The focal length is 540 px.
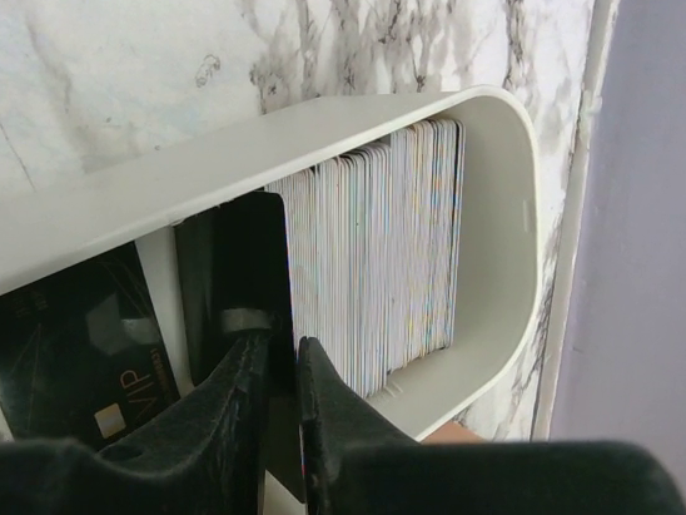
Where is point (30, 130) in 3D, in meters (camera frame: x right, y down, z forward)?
(-0.092, -0.037, 0.154)

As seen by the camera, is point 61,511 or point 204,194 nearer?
point 61,511

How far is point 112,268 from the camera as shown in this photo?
16.8cm

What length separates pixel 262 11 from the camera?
195 millimetres

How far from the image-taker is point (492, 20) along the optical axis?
0.902 feet

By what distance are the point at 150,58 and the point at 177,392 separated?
0.114 m

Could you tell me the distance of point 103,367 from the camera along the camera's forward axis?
0.568ft

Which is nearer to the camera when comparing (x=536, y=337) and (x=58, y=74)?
(x=58, y=74)

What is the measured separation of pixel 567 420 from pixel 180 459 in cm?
41.1

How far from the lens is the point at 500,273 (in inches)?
8.24

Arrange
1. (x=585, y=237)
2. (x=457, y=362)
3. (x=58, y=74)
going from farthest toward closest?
(x=585, y=237)
(x=457, y=362)
(x=58, y=74)

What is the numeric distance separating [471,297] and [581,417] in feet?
0.840

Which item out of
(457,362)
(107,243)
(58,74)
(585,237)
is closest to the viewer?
(107,243)

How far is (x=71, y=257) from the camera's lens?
0.323ft

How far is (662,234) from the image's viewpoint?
352 mm

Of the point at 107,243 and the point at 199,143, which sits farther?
the point at 199,143

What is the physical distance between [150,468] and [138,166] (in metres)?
0.117

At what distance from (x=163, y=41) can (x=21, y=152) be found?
2.24 inches

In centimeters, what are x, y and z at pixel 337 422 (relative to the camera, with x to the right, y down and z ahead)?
(-0.1, 2.6, 8.4)

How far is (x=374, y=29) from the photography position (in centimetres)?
22.9

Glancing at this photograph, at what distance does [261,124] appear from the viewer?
186 millimetres

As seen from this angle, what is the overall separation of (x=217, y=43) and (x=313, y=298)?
0.095 metres

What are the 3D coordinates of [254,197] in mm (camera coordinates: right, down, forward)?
(-23, -15, 140)
